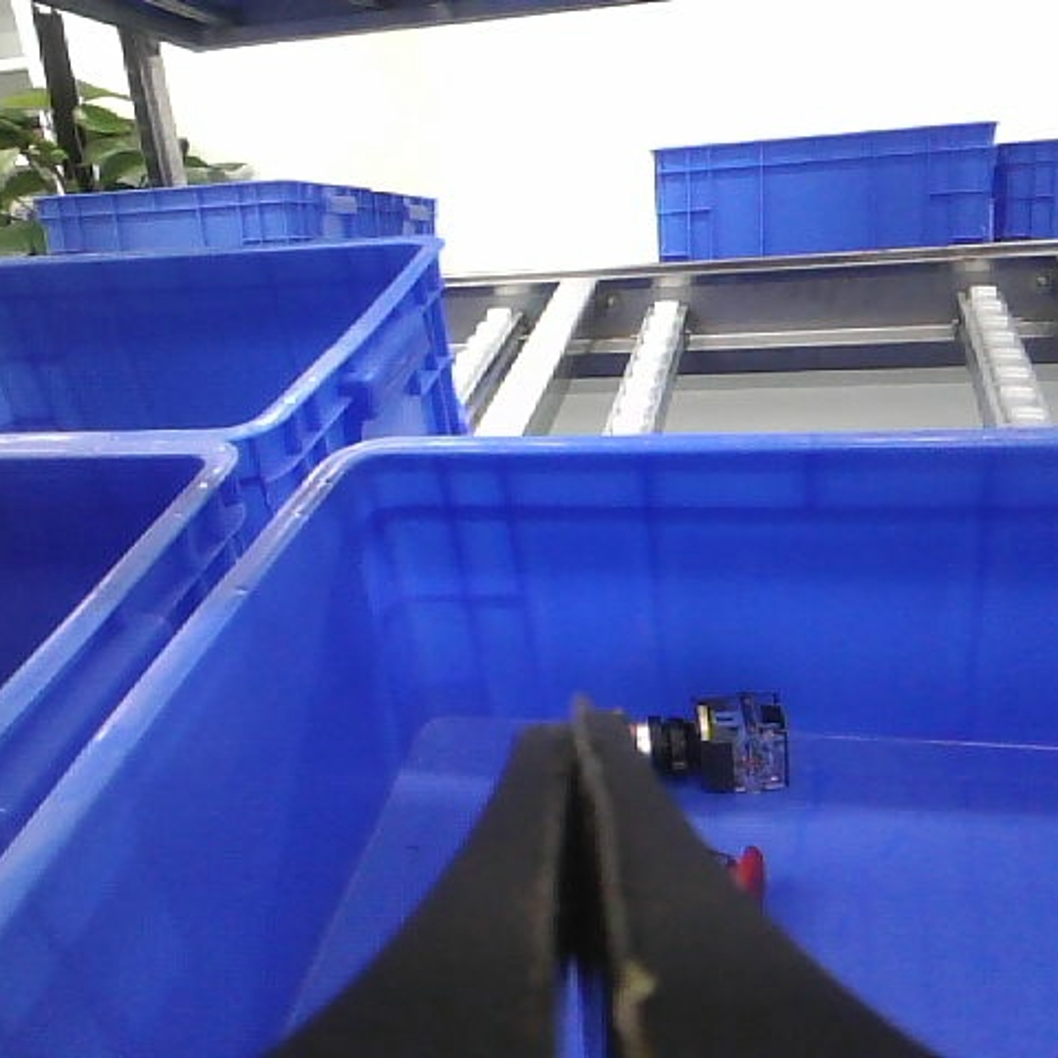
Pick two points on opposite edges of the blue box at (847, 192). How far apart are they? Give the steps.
Real size ≈ 42.1 cm
Endpoints: (656, 207), (990, 181)
Size in the image = √((990 − 656)² + (207 − 181)²) = 335 px
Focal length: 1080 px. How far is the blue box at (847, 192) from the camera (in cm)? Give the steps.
Distance from the camera = focal length × real size / size in the image = 1080 × 42.1 / 335 = 135.7 cm
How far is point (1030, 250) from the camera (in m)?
1.057
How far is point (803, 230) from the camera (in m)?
1.441
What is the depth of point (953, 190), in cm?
137.9
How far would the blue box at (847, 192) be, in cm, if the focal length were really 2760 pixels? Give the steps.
Distance from the camera = focal length × real size / size in the image = 2760 × 42.1 / 335 = 346.9 cm
